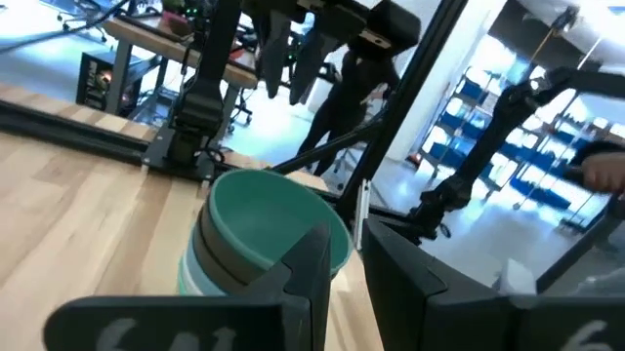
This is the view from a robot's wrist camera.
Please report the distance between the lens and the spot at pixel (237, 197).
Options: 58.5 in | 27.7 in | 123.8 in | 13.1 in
13.1 in
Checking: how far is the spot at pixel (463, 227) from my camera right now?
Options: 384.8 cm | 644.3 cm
384.8 cm
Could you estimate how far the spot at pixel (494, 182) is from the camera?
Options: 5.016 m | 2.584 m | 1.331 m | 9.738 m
5.016 m
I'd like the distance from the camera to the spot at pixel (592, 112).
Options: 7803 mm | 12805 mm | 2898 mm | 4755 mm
4755 mm
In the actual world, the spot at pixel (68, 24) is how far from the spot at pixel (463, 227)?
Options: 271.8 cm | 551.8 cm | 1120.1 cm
551.8 cm
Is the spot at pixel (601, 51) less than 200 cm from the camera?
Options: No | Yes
No
